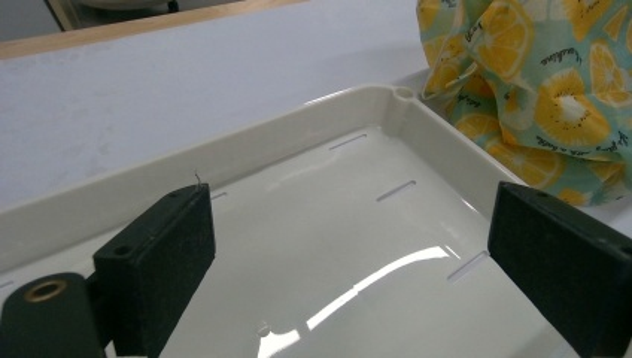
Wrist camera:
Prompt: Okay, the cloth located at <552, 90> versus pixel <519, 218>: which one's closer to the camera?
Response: pixel <519, 218>

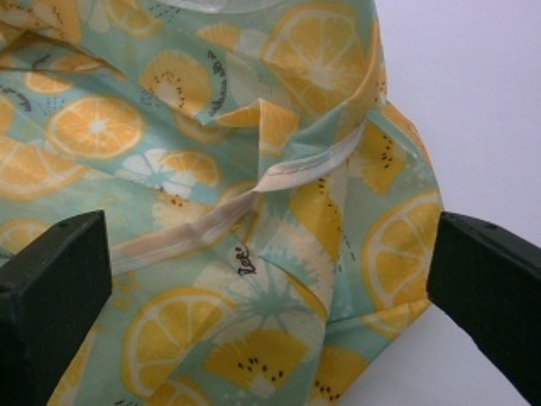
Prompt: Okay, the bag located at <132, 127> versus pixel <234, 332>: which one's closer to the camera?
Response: pixel <234, 332>

